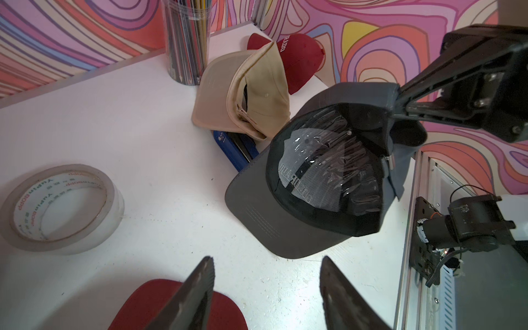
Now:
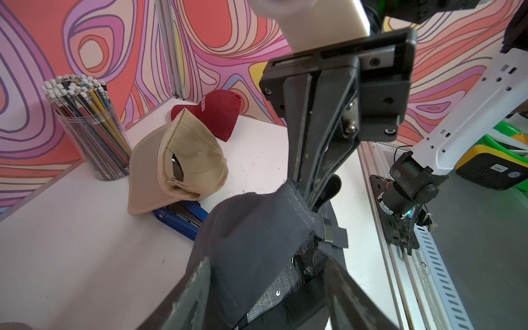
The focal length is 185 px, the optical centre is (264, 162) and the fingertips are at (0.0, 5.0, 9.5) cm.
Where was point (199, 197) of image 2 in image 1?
[263, 139]
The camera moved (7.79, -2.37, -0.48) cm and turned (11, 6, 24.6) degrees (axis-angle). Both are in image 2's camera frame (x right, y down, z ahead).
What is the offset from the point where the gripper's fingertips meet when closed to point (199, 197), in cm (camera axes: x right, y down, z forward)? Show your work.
Same point in image 1: (263, 139)
Lens distortion: small
Corrected for the turn = (263, 139) rotated by (-11, -6, -24.6) degrees = (242, 180)
Parallax in x = 242 − 199 = 43 px
Pixels from centre = 242 − 264 = -22 px
Depth = (focal length × move right − pixels from centre × move ahead) / parallax = (185 × 7.79 − (-22) × (-0.48)) / 43 = (1441.15 − 10.56) / 43 = 1430.59 / 43 = 33.3 cm
Right of the camera ≈ -11.8 cm
Down from the camera ≈ 6.0 cm
From the fingertips = (right, down, depth) − fingertips = (-11.8, 6.0, 33.3) − (0.0, 5.0, 9.5) = (-11.8, 1.0, 23.8) cm
If I closed now, would that point be between the fingertips? no
